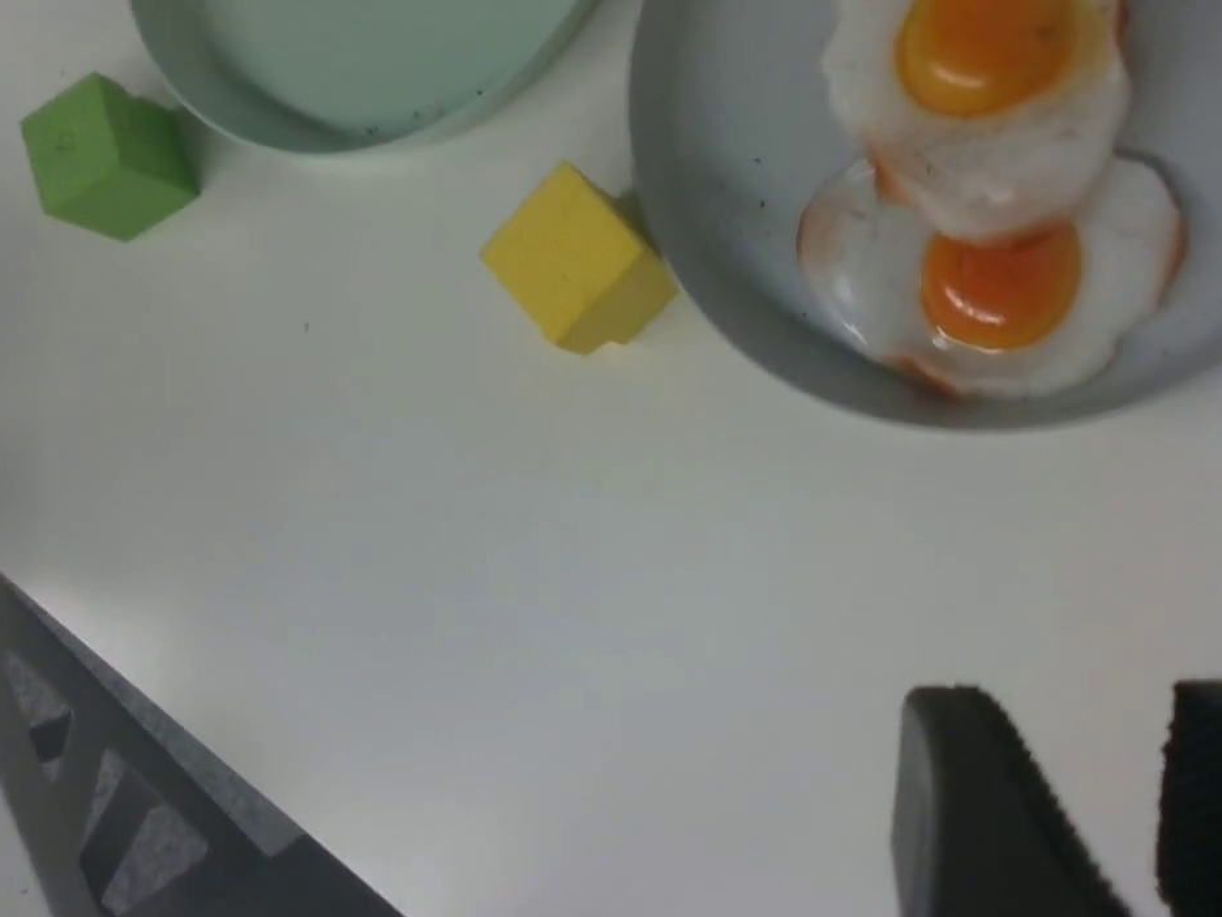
### If you stuck a marker halfway between the yellow cube seen at [577, 265] and the green block seen at [102, 135], which side of the marker would the yellow cube seen at [577, 265] be on, right or left?
right

### To slide the yellow cube seen at [577, 265] horizontally in the image until it touches the green block seen at [102, 135], which way does the yellow cube seen at [577, 265] move, left or right?
left

